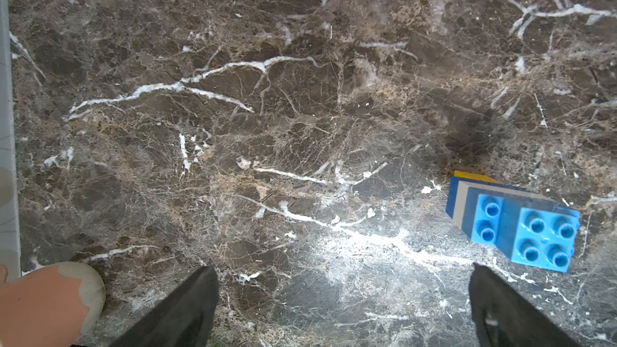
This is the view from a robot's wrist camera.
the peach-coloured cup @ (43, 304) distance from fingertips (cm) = 36
